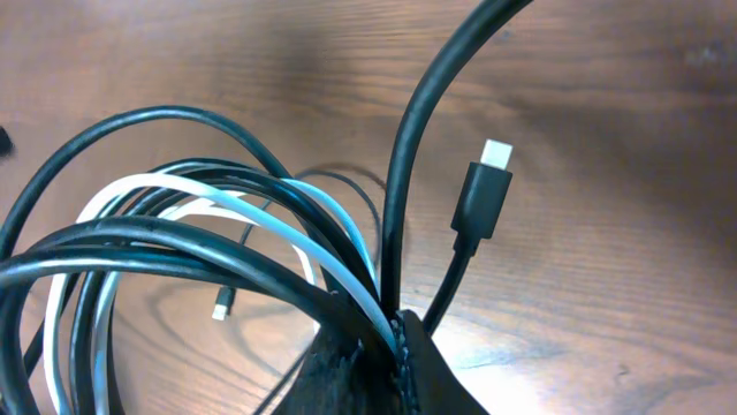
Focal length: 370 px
What is the distance between the camera and the point at (491, 391)? approximately 0.275 metres
How far is the point at (552, 130) from where the picture was taken? approximately 0.295 metres
Which is the far one, the point at (412, 214) or the point at (76, 81)? the point at (76, 81)
What's the spatial distance between the point at (582, 394) and the point at (631, 96)? approximately 0.220 metres
Would you say the point at (631, 96) lies more than 0.2 metres from where the camera is? (Y/N) Y
